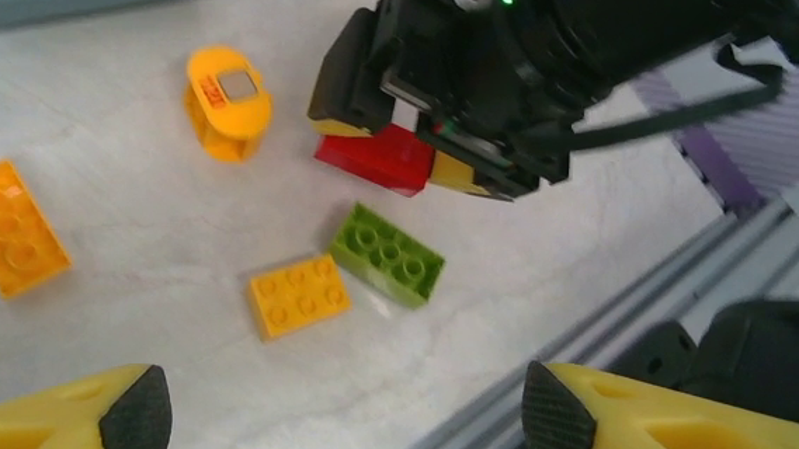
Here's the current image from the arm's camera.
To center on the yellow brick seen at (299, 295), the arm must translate left.
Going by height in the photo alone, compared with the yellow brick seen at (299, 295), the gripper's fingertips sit lower.
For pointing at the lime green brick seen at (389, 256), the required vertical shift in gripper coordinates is down.
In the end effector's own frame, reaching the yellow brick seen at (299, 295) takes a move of 22 mm to the left, 106 mm down and 166 mm forward.
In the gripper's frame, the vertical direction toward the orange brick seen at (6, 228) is down.
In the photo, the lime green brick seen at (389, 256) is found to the right of the gripper.
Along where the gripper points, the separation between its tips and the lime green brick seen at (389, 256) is 203 mm.
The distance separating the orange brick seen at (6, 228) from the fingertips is 226 mm.
